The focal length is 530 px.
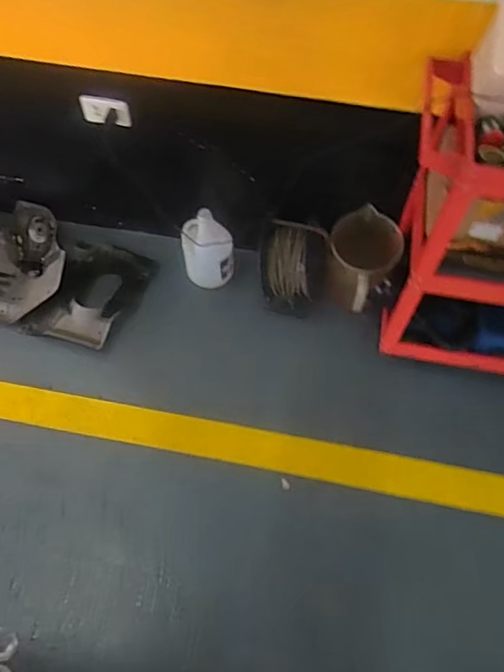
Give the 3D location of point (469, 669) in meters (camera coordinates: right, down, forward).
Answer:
(0.437, 0.671, 1.070)

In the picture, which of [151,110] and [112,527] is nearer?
[112,527]

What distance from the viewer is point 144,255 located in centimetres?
170.1

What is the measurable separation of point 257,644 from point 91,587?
0.413 meters

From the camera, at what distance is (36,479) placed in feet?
4.510

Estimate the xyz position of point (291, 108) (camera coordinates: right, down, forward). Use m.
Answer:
(0.093, -0.531, 1.243)

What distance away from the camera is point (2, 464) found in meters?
1.391

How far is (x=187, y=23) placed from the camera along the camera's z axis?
1239mm

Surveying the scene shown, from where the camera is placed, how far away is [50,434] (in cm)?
142.5

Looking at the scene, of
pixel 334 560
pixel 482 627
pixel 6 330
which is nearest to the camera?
pixel 482 627

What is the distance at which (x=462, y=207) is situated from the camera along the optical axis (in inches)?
38.12

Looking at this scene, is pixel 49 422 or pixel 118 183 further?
pixel 118 183

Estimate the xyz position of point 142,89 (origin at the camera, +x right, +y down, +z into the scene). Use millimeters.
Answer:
(-299, -674, 1457)

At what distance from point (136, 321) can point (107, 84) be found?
2.235ft

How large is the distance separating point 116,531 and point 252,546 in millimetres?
341

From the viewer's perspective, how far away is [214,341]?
1.620 metres

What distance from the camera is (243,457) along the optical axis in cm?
144.3

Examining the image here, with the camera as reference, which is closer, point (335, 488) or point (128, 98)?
point (335, 488)

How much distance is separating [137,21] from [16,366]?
1.021m

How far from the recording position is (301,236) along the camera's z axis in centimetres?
142.6

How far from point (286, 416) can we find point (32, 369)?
31.18 inches

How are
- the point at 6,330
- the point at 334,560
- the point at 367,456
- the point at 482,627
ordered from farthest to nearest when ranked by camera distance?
the point at 6,330 → the point at 367,456 → the point at 334,560 → the point at 482,627

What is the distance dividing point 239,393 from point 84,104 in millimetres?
897
